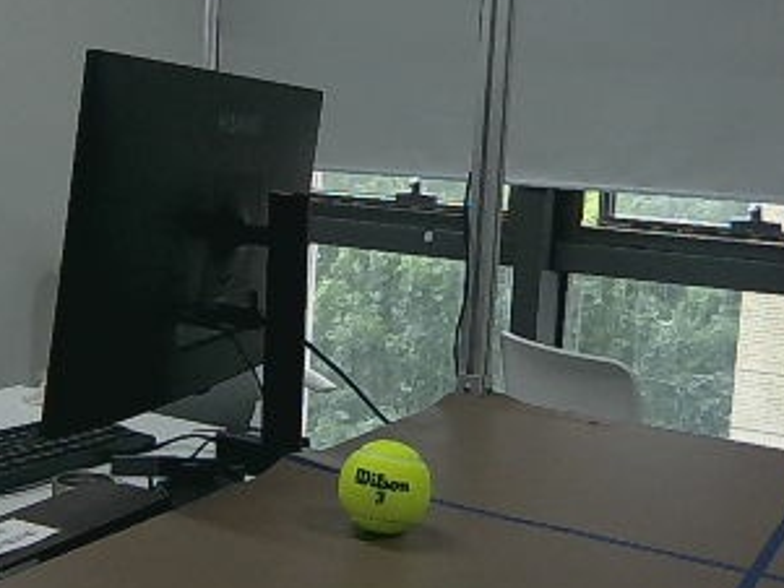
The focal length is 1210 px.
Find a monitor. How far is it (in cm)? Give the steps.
Pixel: (188, 154)
Edge pixels: (173, 403), (200, 71)
Span in pixels = √((200 - 173)² + (403 - 71)²) = 333 px
True span ≈ 31.2 cm
Distance from the camera = focal length × true span / span in pixels = 1210 × 31.2 / 333 = 113.4 cm
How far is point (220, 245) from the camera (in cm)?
119.0
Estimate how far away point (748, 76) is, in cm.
245.6
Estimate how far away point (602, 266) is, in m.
2.788
